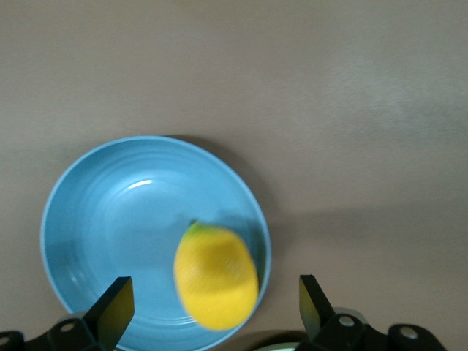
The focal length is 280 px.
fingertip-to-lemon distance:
52 millimeters.
